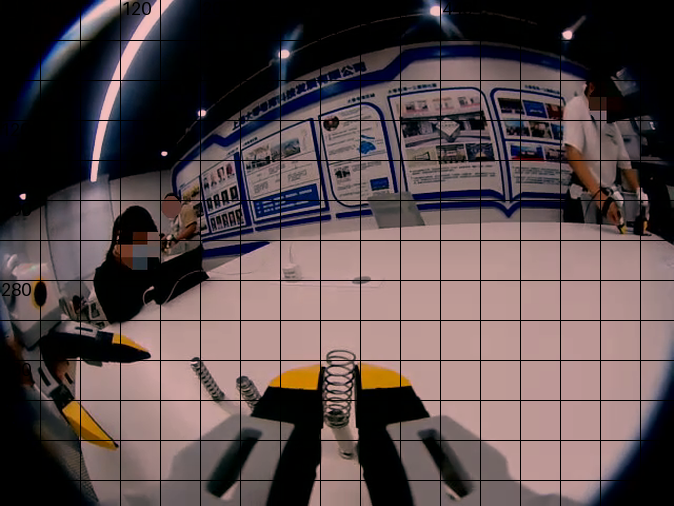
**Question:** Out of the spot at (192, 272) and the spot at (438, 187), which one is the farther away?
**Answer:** spot at (438, 187)

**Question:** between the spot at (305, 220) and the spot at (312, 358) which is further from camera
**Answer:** spot at (305, 220)

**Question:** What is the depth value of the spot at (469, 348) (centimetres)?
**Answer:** 20.8

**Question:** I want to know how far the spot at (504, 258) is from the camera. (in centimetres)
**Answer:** 42.0

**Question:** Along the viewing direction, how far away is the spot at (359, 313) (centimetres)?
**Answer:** 33.6

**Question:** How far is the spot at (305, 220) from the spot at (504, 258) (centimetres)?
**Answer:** 231.2

